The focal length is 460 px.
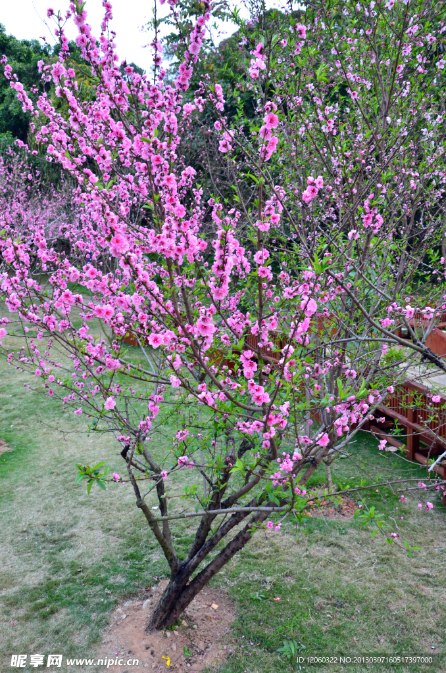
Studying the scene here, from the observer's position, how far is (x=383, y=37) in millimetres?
3881

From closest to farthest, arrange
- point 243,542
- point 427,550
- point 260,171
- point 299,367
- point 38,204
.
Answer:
point 260,171
point 299,367
point 243,542
point 427,550
point 38,204

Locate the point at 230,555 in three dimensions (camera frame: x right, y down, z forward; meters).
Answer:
(0.05, 1.51, 3.13)

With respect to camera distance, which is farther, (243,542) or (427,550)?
(427,550)

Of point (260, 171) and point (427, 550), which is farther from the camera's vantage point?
point (427, 550)

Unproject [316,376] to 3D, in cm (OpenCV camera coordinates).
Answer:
(68, 29, 332)

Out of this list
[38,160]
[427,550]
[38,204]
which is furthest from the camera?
[38,160]

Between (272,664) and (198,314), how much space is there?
92.9 inches

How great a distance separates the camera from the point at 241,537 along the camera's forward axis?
10.2ft

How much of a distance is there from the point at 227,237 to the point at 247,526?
1.98m

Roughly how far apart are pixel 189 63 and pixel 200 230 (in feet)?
24.1

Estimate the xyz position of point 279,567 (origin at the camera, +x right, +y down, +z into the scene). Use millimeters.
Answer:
(480, 1949, 3842)

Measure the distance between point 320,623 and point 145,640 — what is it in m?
1.24

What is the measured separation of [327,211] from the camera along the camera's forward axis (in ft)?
13.3

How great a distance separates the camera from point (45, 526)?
14.8 ft

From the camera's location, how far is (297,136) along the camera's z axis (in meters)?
3.87

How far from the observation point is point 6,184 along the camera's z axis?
13.0 m

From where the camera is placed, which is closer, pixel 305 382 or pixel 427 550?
pixel 305 382

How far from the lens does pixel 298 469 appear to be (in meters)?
2.76

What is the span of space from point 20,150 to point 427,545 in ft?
58.4

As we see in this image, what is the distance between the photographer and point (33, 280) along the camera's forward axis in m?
2.67

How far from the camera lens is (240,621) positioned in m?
3.35

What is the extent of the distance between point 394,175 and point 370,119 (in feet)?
3.76
